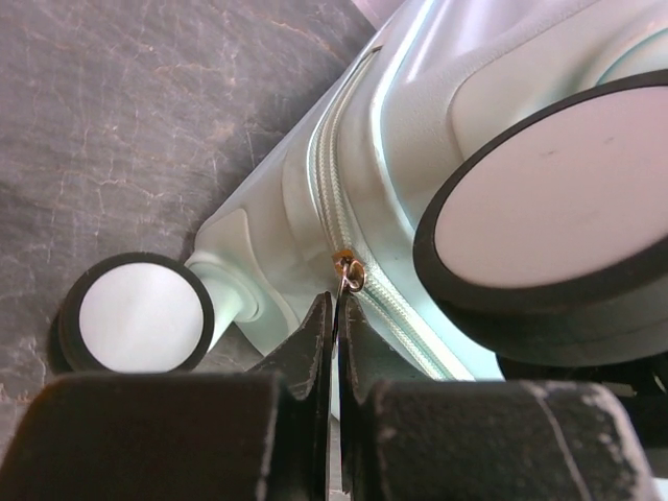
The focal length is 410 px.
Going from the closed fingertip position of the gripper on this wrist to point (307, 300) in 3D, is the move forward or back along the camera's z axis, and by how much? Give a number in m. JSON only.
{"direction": "forward", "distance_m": 0.045}

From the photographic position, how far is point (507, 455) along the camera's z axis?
30mm

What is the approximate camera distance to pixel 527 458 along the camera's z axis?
3.0 cm

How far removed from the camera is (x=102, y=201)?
0.20 metres

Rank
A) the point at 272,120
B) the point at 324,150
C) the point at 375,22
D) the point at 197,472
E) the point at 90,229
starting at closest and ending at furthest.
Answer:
the point at 197,472 → the point at 324,150 → the point at 90,229 → the point at 272,120 → the point at 375,22

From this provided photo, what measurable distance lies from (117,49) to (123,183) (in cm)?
8.5

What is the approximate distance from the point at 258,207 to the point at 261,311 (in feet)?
0.18

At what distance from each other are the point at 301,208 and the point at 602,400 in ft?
0.49

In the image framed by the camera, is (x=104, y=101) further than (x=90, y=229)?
Yes

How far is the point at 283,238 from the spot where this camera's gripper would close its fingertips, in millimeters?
49

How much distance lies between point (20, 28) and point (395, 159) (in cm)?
19.7

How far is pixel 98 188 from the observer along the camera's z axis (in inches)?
8.08

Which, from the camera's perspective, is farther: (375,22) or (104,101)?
(375,22)

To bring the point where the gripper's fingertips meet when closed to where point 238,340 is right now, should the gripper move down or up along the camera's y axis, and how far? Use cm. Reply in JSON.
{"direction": "down", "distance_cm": 3.3}

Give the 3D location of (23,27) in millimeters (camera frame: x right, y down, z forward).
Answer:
(-157, -111, 201)

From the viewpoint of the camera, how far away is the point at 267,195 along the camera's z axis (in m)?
0.20

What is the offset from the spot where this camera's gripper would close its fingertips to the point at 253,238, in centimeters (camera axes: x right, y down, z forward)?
(-4.0, -2.5, 4.8)

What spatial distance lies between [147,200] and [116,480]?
0.22 meters

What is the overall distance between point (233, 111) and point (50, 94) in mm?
112

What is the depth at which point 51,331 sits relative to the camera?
17.4 centimetres

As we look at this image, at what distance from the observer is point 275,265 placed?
0.19 m

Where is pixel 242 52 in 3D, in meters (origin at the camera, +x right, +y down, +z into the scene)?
(-0.074, -0.153, 0.310)

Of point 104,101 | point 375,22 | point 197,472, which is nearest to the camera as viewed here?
point 197,472

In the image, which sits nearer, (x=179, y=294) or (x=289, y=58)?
(x=179, y=294)

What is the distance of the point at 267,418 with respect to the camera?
0.03 m

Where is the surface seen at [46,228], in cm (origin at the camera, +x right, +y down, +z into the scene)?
(-13.3, -1.1, 18.3)

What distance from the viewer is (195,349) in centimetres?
18.7
